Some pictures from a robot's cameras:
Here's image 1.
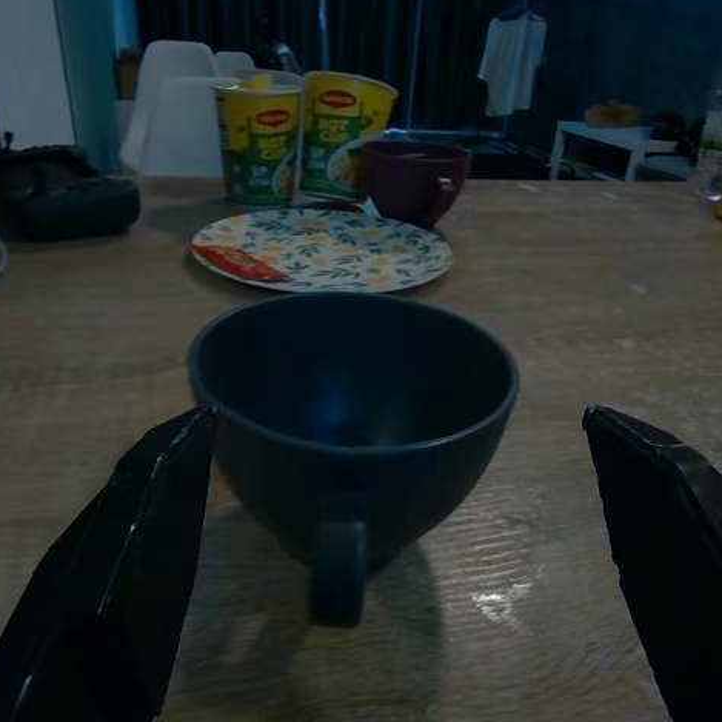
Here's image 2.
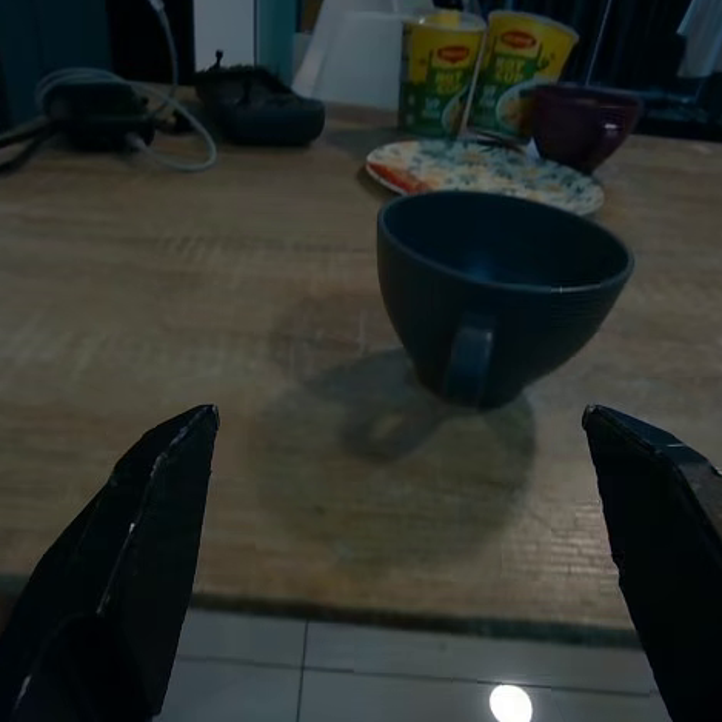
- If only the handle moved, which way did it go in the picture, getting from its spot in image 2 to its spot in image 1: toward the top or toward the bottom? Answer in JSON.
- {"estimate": "toward the bottom"}
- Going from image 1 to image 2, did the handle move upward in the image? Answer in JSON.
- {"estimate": "yes"}
